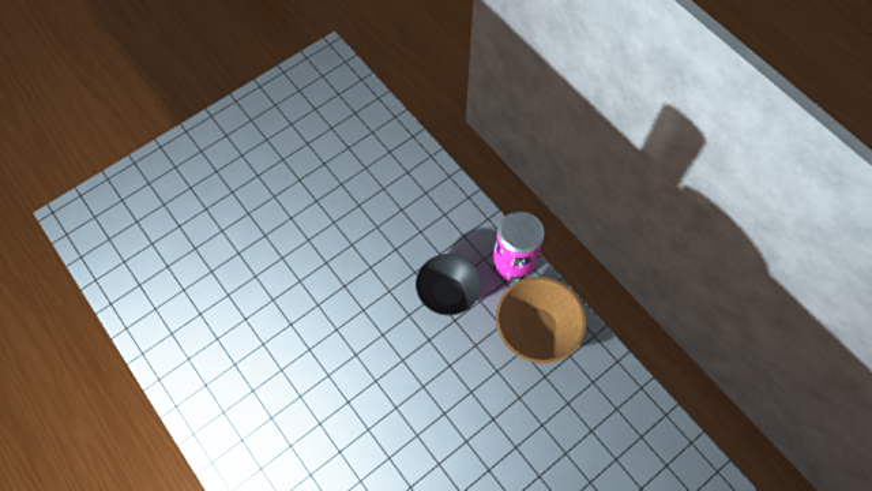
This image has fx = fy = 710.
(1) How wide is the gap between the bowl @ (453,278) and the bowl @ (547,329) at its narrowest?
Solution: Approx. 3.1 centimetres.
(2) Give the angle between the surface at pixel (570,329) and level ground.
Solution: Approx. 41 degrees.
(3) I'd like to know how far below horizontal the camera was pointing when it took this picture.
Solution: Approx. 66 degrees.
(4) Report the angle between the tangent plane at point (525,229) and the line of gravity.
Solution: Approx. 90 degrees.
